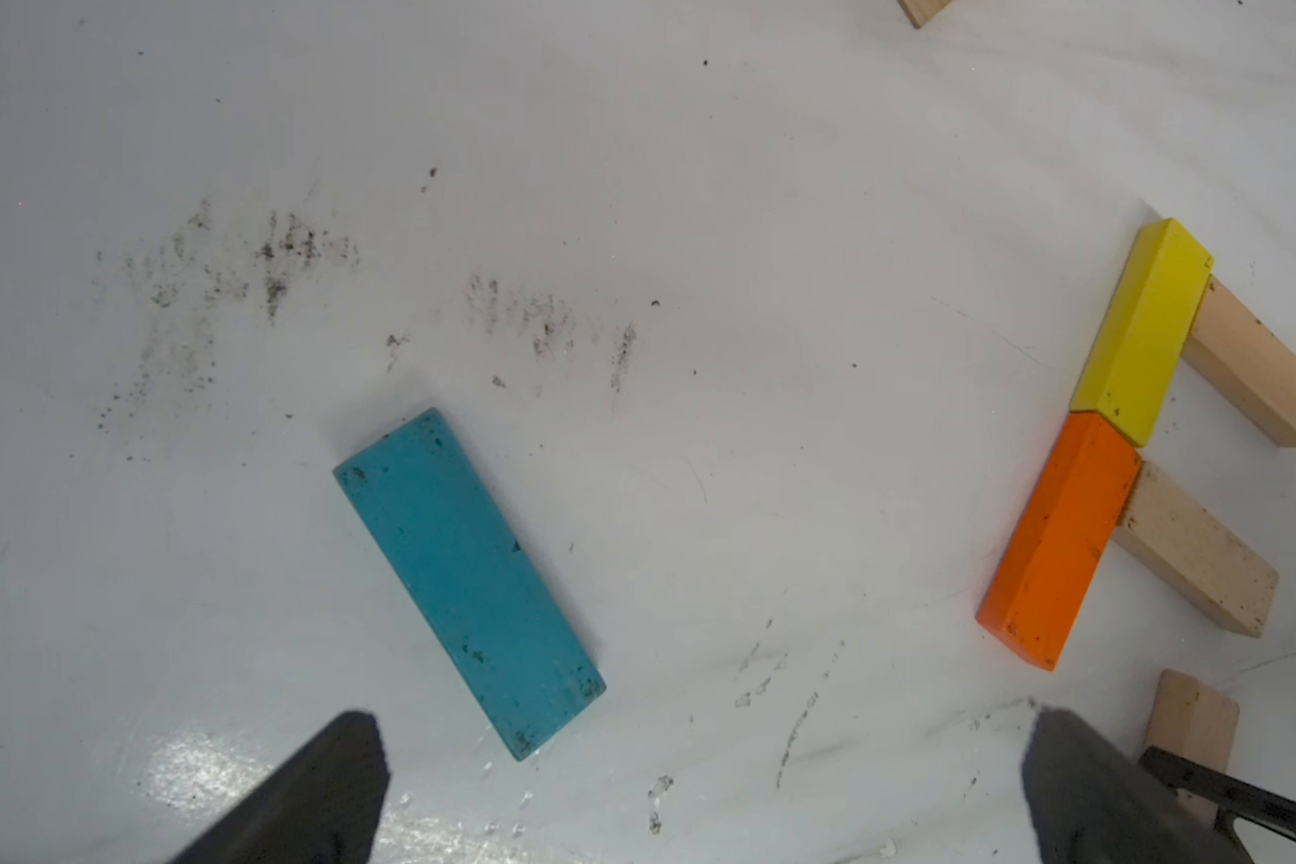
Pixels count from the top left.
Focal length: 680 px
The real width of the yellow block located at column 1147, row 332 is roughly 34 mm.
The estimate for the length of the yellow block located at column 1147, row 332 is 89 mm.
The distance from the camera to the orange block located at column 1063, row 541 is 251 mm.
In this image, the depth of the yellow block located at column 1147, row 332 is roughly 273 mm.
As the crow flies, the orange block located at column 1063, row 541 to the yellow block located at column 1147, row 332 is 89 mm.
